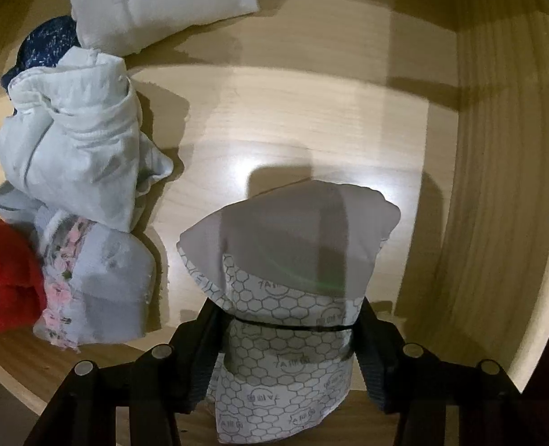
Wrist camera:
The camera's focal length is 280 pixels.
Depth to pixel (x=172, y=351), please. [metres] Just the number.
0.07
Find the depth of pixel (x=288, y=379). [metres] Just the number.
0.08
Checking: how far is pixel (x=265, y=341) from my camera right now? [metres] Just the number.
0.08
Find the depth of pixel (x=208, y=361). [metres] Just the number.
0.08
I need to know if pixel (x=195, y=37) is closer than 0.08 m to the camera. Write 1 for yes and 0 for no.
0
